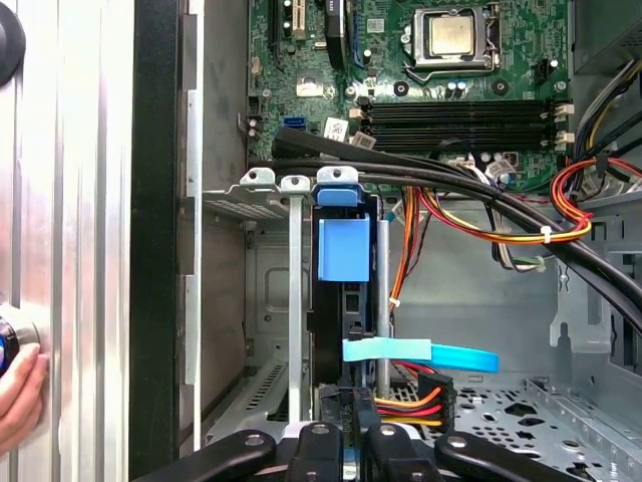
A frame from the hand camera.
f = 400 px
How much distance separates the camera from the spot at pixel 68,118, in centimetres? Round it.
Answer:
34cm
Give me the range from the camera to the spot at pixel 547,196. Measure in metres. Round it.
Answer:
0.30m
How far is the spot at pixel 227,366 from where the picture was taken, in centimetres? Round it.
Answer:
26cm
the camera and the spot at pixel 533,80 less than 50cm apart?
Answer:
Yes
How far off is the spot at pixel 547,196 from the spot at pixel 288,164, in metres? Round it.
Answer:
0.20m
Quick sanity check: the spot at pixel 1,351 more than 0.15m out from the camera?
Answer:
Yes
